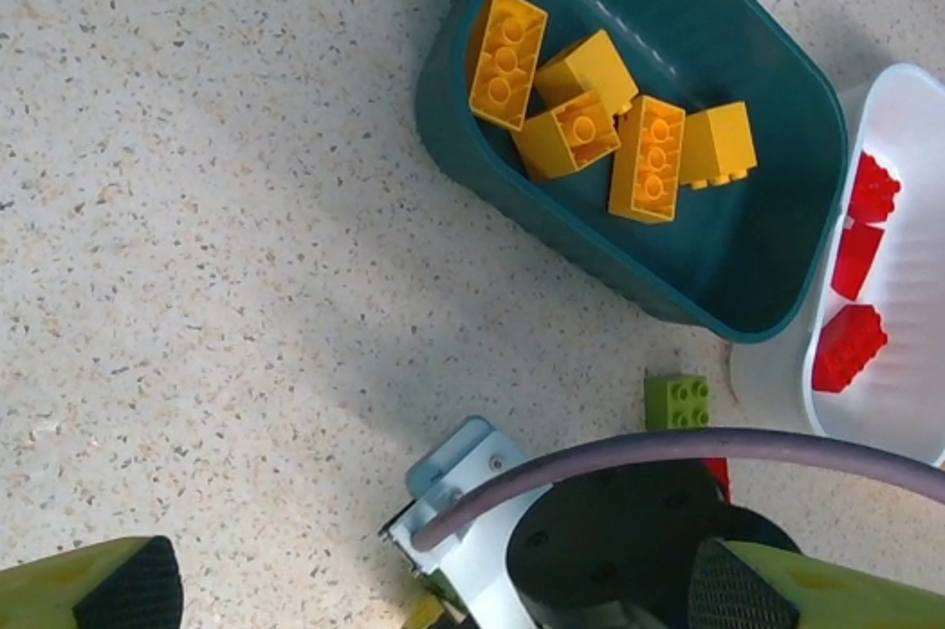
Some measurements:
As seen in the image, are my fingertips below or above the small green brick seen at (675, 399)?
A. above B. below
B
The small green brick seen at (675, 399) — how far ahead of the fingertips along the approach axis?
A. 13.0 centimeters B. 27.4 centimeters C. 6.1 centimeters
B
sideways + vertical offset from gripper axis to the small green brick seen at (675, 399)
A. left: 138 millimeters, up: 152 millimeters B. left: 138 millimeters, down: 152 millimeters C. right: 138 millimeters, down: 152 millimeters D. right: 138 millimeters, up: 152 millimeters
C
